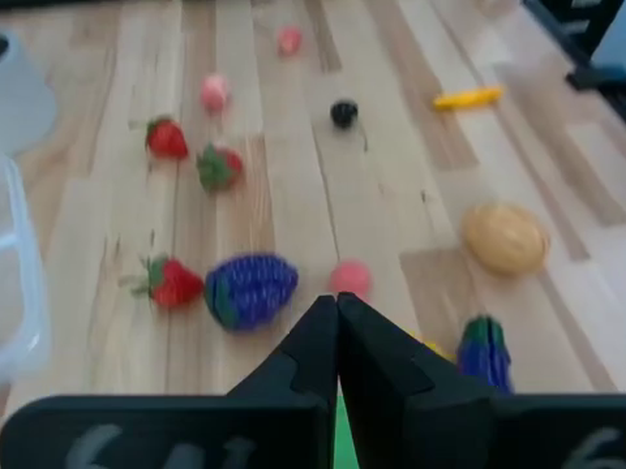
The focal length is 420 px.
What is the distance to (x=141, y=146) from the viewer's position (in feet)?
1.247

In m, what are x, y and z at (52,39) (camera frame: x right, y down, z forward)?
(-0.311, -0.233, 0.489)

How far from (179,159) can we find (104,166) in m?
0.067

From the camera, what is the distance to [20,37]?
0.494 metres

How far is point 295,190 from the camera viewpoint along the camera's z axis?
0.346m

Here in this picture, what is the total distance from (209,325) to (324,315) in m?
0.205

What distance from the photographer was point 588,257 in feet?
1.006

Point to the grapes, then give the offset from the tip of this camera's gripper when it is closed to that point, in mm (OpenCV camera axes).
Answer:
(251,289), offset (-42, 12, 137)

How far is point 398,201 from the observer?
338 mm

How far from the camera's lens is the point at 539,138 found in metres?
0.378

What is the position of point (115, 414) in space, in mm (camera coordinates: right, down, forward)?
(-16, 15, 34)

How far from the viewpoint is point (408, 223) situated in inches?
12.84

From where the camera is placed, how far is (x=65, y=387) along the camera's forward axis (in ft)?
0.833

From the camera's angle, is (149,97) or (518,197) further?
(149,97)

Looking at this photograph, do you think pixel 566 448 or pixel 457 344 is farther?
pixel 457 344

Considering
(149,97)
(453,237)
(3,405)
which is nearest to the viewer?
(3,405)

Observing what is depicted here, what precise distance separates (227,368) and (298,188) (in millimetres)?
155

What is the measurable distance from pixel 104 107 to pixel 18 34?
0.209m
